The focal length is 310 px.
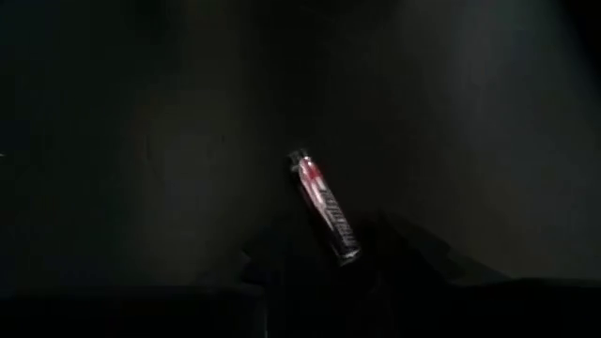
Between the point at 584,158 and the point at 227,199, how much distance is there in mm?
159

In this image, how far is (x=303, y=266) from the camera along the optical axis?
0.11 meters

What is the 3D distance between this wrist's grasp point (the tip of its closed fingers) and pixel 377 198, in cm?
2.2

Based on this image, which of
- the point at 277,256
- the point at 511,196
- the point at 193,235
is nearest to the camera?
the point at 277,256

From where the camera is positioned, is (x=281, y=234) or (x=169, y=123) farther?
(x=169, y=123)

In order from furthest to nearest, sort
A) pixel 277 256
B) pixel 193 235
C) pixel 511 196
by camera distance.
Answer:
pixel 511 196 → pixel 193 235 → pixel 277 256

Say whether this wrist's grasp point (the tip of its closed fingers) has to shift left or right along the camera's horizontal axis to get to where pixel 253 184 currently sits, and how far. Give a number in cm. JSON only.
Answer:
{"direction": "left", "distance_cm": 2.9}

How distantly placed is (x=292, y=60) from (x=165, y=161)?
2.71 inches

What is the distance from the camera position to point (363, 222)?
0.375 ft

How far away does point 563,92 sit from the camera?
150 mm

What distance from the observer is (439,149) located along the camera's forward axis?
0.430 feet

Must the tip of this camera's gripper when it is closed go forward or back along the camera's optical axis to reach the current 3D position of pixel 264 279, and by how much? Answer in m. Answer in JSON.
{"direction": "back", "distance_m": 0.046}

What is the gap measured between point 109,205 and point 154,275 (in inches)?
1.19

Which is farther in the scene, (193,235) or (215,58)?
(215,58)

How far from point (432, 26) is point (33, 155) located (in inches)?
7.15

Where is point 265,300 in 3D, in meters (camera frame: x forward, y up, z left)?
(0.063, -0.027, 0.008)

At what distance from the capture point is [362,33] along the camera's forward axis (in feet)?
0.48

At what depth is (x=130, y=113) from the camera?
11.9 centimetres

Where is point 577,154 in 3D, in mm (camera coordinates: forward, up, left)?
(139, 8, -126)

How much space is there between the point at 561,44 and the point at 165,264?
0.21m

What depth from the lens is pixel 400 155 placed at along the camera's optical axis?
128mm

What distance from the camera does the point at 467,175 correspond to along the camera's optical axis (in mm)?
129

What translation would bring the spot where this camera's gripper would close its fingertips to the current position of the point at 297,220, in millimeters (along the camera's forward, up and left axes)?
(3, 1, 13)

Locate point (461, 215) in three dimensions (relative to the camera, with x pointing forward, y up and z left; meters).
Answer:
(0.122, -0.018, -0.063)

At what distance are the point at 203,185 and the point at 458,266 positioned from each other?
85 mm

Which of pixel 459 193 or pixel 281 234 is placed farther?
pixel 459 193

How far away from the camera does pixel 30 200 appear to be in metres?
0.10
